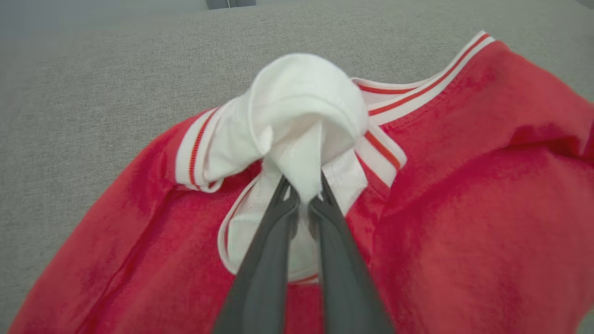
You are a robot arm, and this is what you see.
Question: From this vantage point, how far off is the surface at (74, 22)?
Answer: about 44.5 centimetres

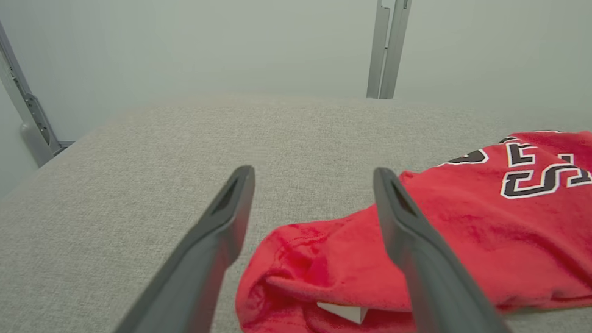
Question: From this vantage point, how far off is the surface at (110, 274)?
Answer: about 22.0 centimetres

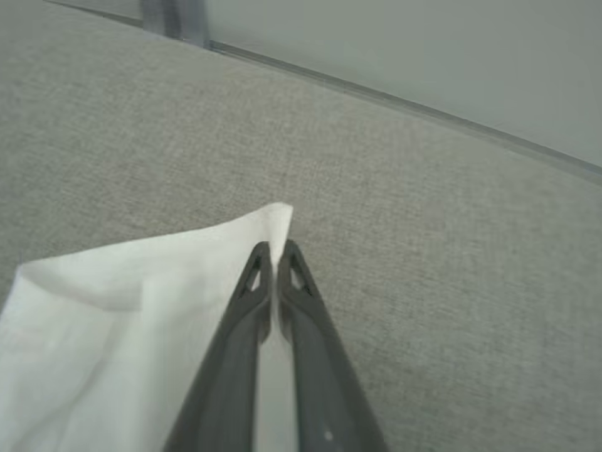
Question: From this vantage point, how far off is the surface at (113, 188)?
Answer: about 13.3 centimetres

